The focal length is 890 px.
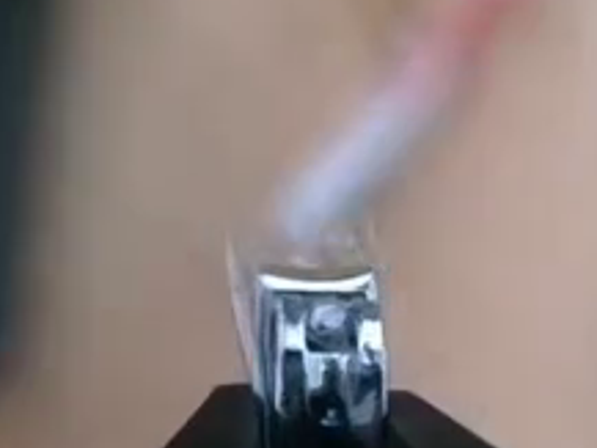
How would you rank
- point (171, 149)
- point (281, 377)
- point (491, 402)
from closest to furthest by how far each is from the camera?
point (281, 377), point (491, 402), point (171, 149)

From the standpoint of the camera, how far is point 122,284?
195 mm

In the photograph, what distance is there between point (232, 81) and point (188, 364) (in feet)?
0.230

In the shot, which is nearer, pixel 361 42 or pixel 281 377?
pixel 281 377

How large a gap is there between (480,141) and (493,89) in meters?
0.014

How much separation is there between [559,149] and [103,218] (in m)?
0.105

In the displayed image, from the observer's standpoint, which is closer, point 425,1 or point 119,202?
point 119,202

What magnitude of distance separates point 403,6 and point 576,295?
0.082m

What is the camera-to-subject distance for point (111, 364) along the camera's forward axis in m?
0.188

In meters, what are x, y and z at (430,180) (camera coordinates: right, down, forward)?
(0.029, -0.010, 0.206)

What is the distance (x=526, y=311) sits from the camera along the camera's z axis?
193mm

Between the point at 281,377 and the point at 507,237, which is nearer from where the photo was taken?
the point at 281,377

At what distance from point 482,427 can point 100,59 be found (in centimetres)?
12.4

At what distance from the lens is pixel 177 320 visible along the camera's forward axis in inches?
7.56

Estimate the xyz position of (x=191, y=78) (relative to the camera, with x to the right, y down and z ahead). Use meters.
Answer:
(-0.026, -0.035, 0.216)

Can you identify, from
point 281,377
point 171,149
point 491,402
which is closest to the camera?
point 281,377

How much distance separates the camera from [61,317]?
7.56 inches

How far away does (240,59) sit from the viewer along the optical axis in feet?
0.716

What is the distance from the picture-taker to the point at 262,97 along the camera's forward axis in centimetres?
21.4

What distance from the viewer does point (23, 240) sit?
0.650 feet

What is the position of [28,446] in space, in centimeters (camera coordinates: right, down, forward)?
(-5.7, 4.7, 18.1)

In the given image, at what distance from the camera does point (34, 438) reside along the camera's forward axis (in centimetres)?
18.1

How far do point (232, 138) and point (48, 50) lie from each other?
52mm
